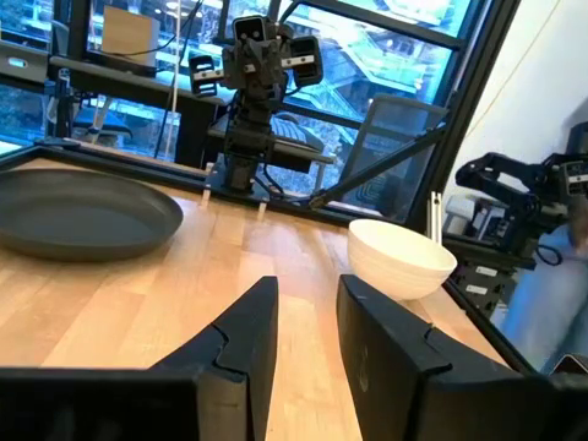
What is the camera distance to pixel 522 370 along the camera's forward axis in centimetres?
46.1

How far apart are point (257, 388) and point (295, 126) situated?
1.303 metres

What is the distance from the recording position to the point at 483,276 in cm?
84.2

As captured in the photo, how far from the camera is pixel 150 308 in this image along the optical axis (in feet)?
1.247

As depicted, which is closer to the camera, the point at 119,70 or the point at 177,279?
the point at 177,279

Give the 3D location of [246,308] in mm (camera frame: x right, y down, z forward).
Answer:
(-10, 18, 80)

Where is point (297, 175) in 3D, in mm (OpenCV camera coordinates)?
(6, -130, 1161)

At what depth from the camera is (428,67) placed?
3416 millimetres

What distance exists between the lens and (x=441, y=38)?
131.42 inches

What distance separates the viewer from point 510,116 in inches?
125.71

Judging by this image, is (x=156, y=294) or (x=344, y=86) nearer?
(x=156, y=294)

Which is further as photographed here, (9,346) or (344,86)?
(344,86)

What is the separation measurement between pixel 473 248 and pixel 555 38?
3.019 meters

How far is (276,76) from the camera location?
54.8 cm

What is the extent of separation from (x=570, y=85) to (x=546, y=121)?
0.296 meters

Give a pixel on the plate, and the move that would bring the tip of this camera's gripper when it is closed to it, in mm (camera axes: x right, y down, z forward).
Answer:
(67, 214), offset (-307, -27, 401)

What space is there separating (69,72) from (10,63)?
0.965 meters

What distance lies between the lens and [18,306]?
0.327m
